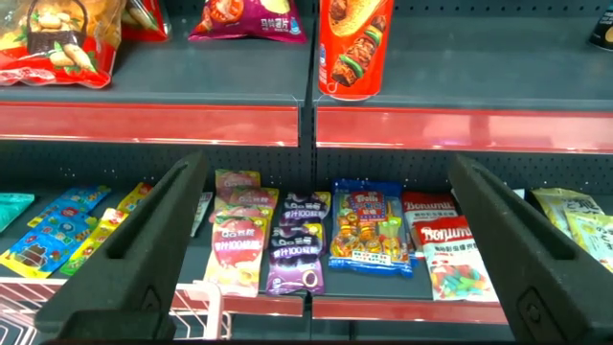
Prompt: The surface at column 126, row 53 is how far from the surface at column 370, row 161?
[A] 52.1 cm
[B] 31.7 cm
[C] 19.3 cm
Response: [A] 52.1 cm

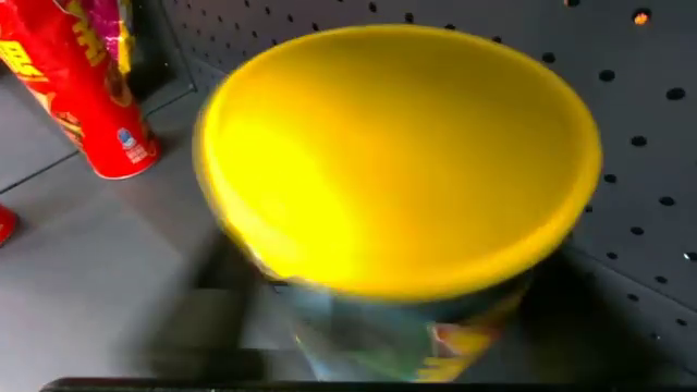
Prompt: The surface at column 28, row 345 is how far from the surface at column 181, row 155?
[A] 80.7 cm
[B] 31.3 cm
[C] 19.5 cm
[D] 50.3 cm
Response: [C] 19.5 cm

